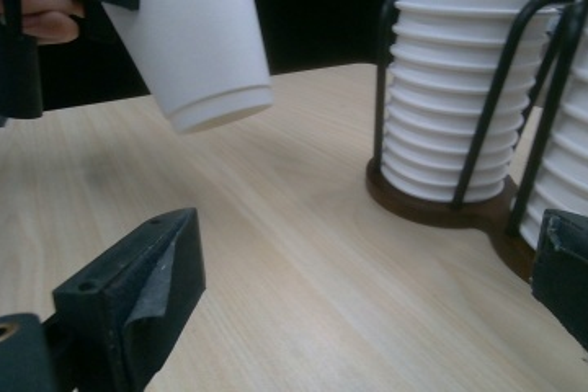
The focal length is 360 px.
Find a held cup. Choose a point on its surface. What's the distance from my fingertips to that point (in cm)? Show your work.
Where the fingertips would meet: at (360, 223), depth ~ 11.2 cm
Held cup: at (193, 61), depth ~ 17.8 cm
Forward = object depth - fingertip depth = 17.8 - 11.2 = 6.6 cm
Right of the fingertips ~ -7.9 cm
Down from the fingertips ~ -7.7 cm
Straight-line distance = sqrt(forward**2 + right**2 + down**2) = sqrt(6.6**2 + (-7.9)**2 + (-7.7)**2) = 12.9 cm
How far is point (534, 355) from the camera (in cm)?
15.1
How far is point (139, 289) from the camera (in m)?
0.065
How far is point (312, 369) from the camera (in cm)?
14.5
